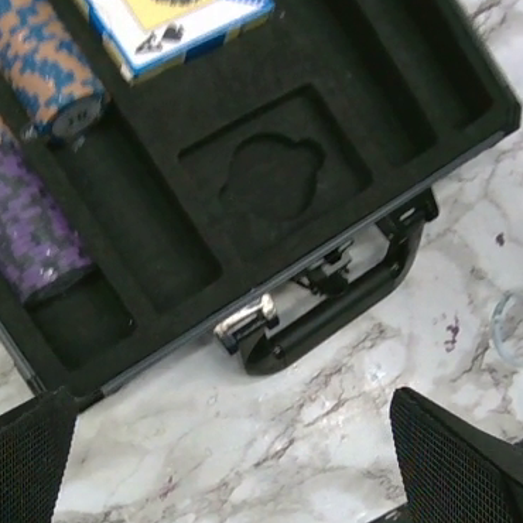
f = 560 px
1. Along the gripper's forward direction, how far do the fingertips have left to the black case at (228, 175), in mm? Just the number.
182
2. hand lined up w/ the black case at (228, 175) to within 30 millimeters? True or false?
false
